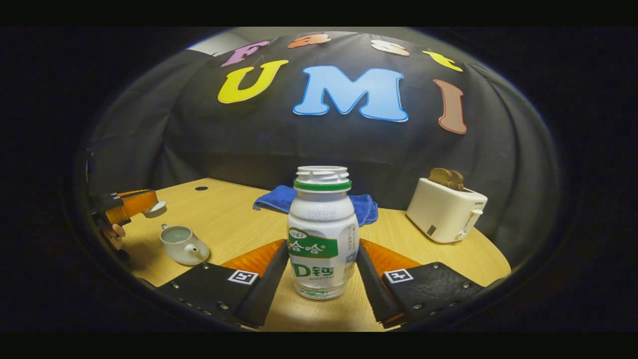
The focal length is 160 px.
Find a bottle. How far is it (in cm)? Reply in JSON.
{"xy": [322, 218], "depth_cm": 10.9}
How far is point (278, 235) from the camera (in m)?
0.30
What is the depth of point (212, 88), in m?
0.47
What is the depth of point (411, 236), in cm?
32.6
